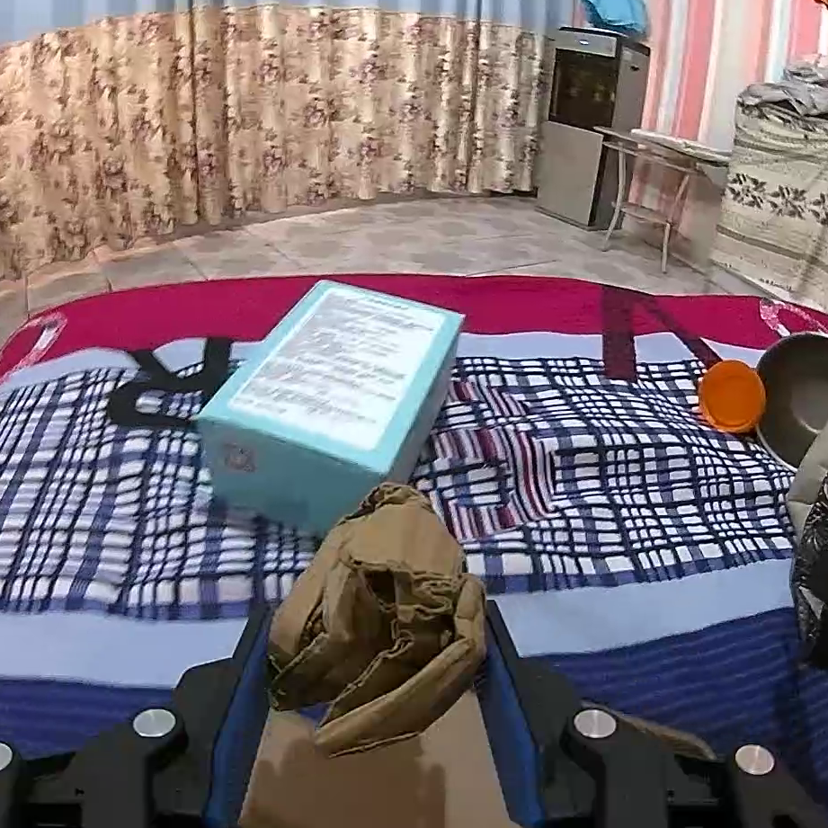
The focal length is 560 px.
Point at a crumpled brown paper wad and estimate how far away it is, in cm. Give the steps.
Position in the image: (381, 608)
Edge pixels: (309, 705), (459, 546)
Apparent span = √((459 − 309)² + (705 − 546)²) = 219 px
Actual span ≈ 4.5 cm
Depth = focal length × actual span / apparent span = 560 × 4.5 / 219 = 11.5 cm
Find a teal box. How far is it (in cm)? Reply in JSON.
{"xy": [335, 396], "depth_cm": 19.5}
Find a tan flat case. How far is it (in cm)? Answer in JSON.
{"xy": [462, 810], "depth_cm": 13.8}
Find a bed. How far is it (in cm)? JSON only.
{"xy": [31, 540], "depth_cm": 19.2}
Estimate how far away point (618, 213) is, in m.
2.142
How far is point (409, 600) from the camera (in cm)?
10.5
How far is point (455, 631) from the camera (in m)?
0.102
